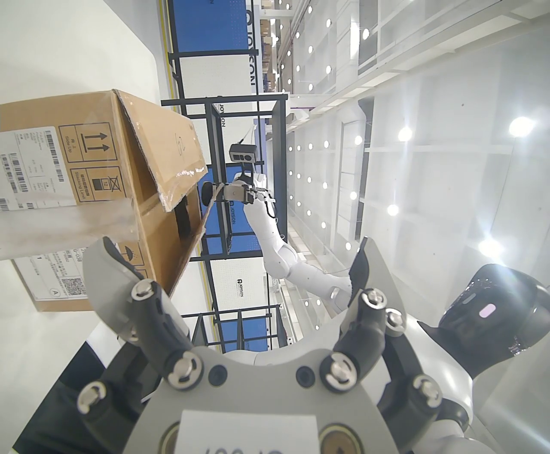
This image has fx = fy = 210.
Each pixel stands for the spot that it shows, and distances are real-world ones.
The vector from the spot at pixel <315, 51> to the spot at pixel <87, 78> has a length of 6.8 m.
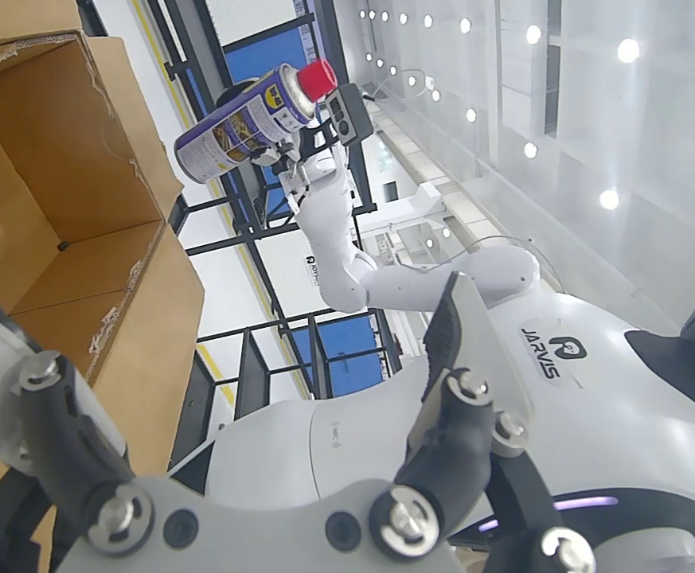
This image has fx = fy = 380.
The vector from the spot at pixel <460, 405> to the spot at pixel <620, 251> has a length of 5.8 m.
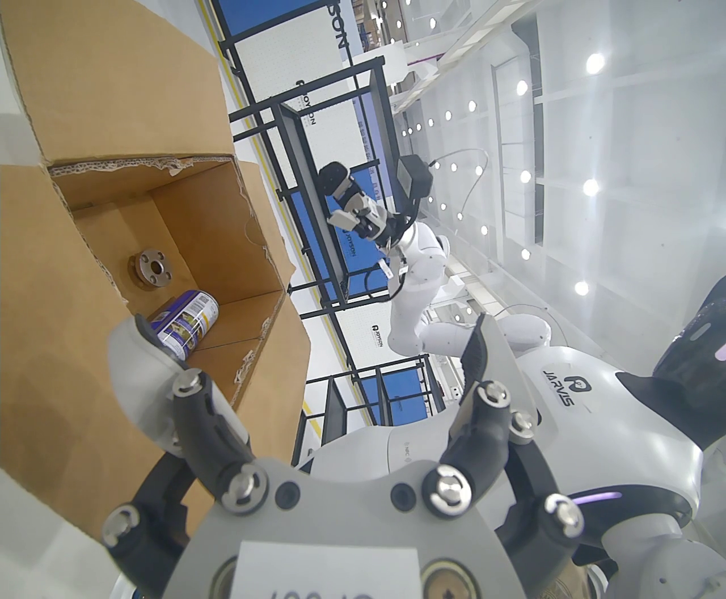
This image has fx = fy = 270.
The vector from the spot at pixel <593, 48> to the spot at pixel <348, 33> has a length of 3.3 m.
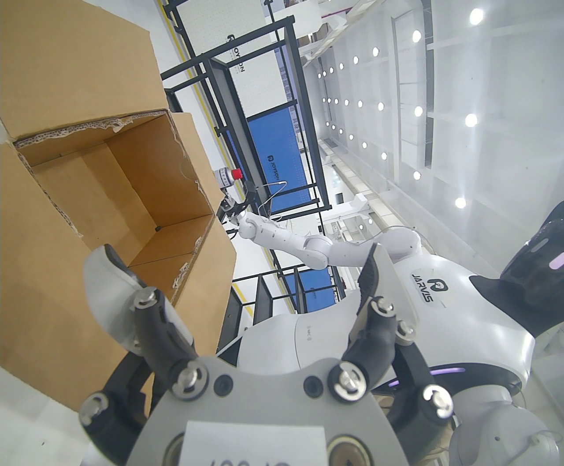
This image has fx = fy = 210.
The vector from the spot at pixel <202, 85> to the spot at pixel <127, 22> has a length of 3.0 m.
